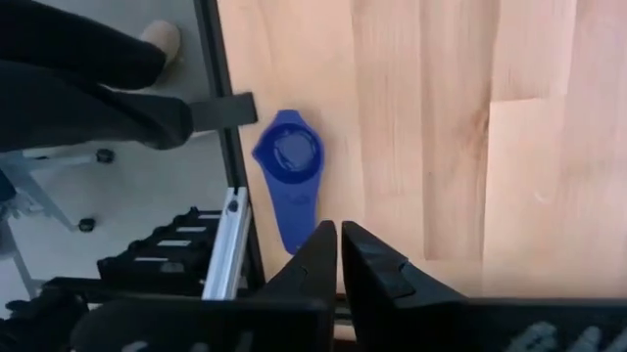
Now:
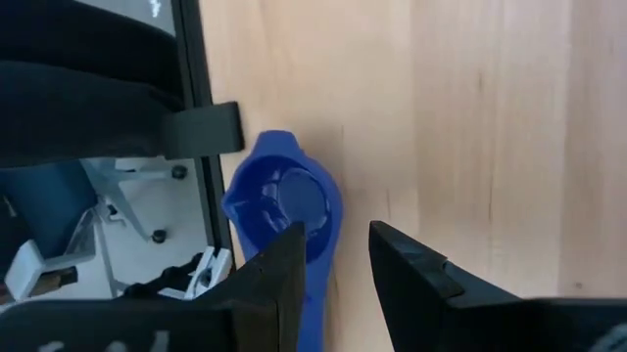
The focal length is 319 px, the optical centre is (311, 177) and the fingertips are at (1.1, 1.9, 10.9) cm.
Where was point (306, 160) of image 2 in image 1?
[307, 125]
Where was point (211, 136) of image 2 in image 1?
[236, 114]
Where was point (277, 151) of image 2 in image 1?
[290, 121]
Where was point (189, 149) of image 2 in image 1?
[220, 122]
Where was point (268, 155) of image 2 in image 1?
[284, 123]
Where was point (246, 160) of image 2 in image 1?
[268, 128]
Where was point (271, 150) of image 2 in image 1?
[286, 120]
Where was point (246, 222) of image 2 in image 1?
[268, 165]
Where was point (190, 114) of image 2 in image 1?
[220, 100]
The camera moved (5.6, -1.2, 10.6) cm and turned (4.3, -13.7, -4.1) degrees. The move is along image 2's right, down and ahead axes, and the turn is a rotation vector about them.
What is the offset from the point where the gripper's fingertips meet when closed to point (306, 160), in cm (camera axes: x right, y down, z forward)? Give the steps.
Same point in image 1: (307, 125)
Lens distortion: small
With the camera's turn undone = (307, 125) rotated by (-4.3, 13.7, 4.1) degrees = (387, 151)
Parallax in x = 387 - 306 = 81 px
Pixels from centre = 387 - 311 = 76 px
Depth = (focal length * move right - pixels from centre * move ahead) / parallax = (319 * 5.6 - 76 * 10.6) / 81 = (1786.4 - 805.6) / 81 = 980.8 / 81 = 12.1 cm
Right of the camera = (x - centre x) * depth / focal length = (306 - 311) * 12.1 / 319 = -0.2 cm
Down from the camera = (y - centre y) * depth / focal length = (160 - 177) * 12.1 / 319 = -0.6 cm
From the fingertips = (right, down, depth) - fingertips = (-0.2, -0.6, 12.1) - (1.1, 1.9, 10.9) = (-1.3, -2.5, 1.2) cm
Between the fingers? no
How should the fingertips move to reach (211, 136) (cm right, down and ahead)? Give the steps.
Same point in image 1: (236, 114)
Lens distortion: small
With the camera's turn undone = (236, 114) rotated by (-4.3, 13.7, 4.1) degrees = (318, 138)
Parallax in x = 318 - 211 = 107 px
Pixels from centre = 318 - 311 = 7 px
Depth = (focal length * move right - pixels from centre * move ahead) / parallax = (319 * 5.6 - 7 * 10.6) / 107 = (1786.4 - 74.2) / 107 = 1712.2 / 107 = 16.0 cm
Right of the camera = (x - centre x) * depth / focal length = (211 - 311) * 16.0 / 319 = -5.0 cm
Down from the camera = (y - centre y) * depth / focal length = (136 - 177) * 16.0 / 319 = -2.1 cm
From the fingertips = (right, down, depth) - fingertips = (-5.0, -2.1, 16.0) - (1.1, 1.9, 10.9) = (-6.1, -4.0, 5.1) cm
Between the fingers? no
